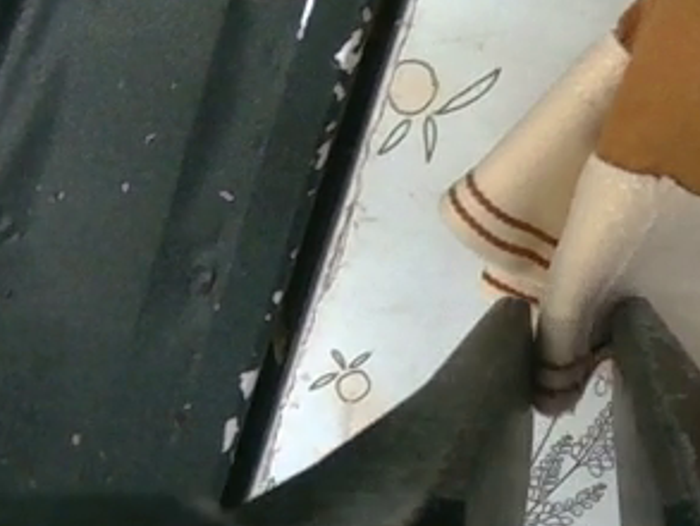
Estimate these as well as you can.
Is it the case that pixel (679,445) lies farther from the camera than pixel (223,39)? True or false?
False.
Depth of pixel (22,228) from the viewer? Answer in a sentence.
The z-distance from the camera to pixel (22,228) is 6.6 inches.
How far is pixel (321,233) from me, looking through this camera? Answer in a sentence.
Pixel (321,233) appears at a camera distance of 6.7 inches.
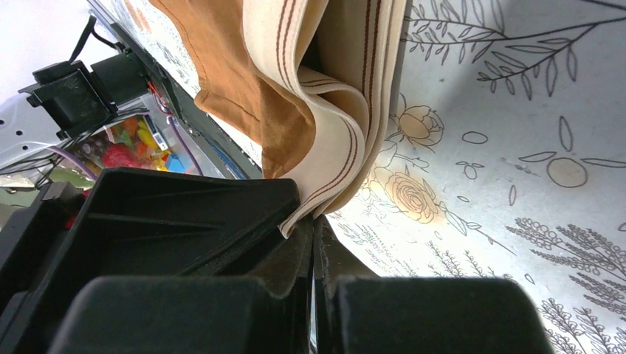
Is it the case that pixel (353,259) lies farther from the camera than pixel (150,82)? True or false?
False.
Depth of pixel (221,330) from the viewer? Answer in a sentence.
The z-distance from the camera to pixel (221,330) is 1.2 inches.
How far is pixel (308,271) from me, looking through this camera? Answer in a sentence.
Pixel (308,271) appears at a camera distance of 3.4 inches.
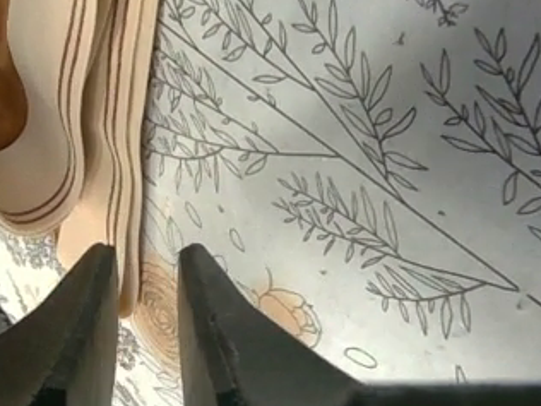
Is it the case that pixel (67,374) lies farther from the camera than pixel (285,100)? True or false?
False.
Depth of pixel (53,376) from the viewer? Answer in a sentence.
The z-distance from the camera to pixel (53,376) is 3.2 inches.
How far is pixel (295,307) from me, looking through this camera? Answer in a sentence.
Pixel (295,307) appears at a camera distance of 7.0 inches.
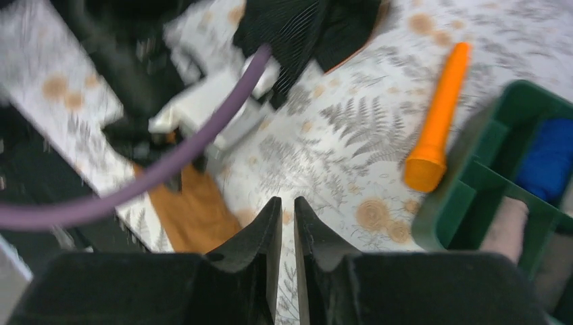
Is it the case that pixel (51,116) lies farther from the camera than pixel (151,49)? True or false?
True.
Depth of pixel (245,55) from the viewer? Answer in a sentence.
The z-distance from the camera to pixel (245,55) is 16.9 inches.
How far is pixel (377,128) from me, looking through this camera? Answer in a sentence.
Pixel (377,128) appears at a camera distance of 16.6 inches.
